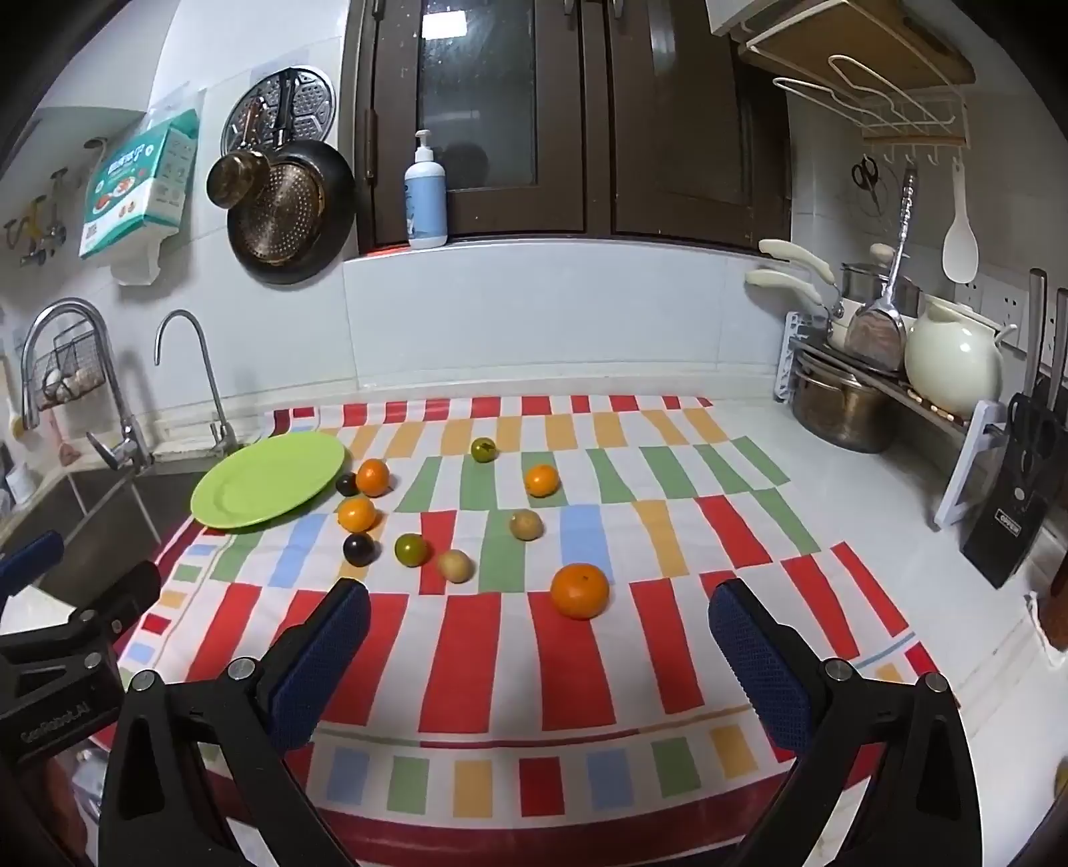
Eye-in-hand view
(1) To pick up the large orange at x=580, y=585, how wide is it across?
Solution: 4.1 cm
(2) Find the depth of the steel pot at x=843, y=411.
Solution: 48.5 cm
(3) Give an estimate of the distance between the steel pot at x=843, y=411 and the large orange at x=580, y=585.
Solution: 49.6 cm
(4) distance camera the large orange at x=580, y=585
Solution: 27.4 cm
